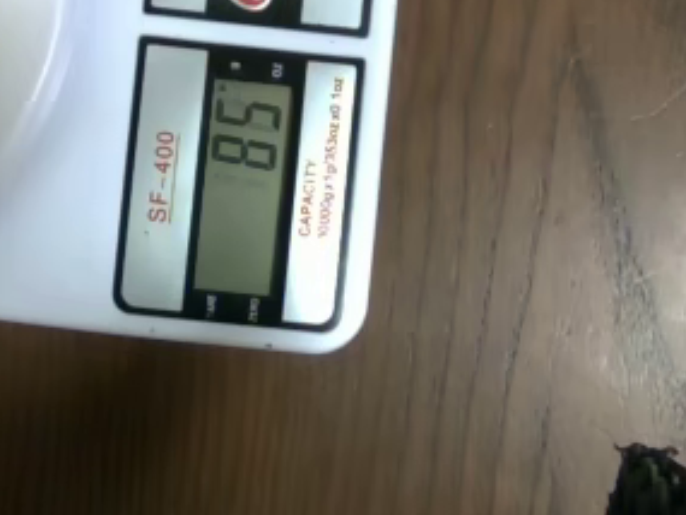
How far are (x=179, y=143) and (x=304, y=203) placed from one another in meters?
0.035

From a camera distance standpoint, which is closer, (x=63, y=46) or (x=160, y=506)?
(x=63, y=46)

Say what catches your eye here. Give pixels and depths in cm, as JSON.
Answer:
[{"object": "scale", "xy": [244, 155], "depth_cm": 19.3}]

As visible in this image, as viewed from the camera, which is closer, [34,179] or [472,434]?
[34,179]

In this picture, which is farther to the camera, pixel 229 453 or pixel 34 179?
pixel 229 453

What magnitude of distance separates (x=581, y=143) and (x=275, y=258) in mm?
86

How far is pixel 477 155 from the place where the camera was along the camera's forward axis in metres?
0.211

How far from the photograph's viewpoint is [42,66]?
0.594 feet

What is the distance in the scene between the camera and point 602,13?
0.212 m

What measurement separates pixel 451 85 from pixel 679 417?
0.103 m

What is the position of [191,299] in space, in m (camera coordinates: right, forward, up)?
(-0.038, 0.191, -0.010)

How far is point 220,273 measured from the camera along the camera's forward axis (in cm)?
19.2

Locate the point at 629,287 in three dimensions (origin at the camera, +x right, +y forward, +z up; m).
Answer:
(0.072, 0.211, -0.007)

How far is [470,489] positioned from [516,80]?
107 millimetres

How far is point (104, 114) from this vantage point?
0.188 m

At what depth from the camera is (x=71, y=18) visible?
0.612ft

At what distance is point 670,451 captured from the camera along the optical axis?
21.0 centimetres

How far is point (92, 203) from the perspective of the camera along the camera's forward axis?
0.188 meters
